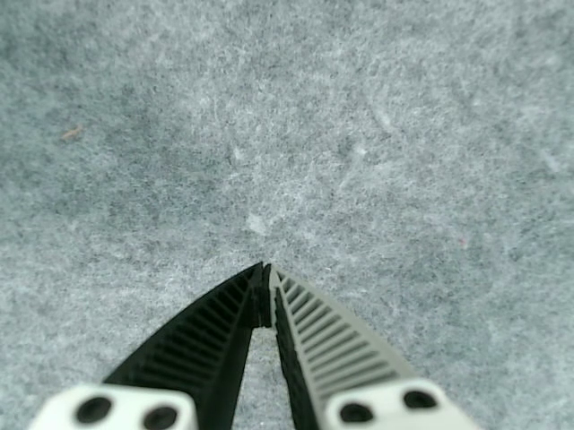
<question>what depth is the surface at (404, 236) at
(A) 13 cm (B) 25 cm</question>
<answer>A</answer>
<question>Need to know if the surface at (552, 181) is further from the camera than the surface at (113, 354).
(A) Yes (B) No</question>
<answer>B</answer>
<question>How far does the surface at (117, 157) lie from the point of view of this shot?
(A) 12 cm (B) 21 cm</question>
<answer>A</answer>
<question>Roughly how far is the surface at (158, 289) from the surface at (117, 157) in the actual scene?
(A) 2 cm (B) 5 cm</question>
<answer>B</answer>
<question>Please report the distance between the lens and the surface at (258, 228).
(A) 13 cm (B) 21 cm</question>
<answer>A</answer>
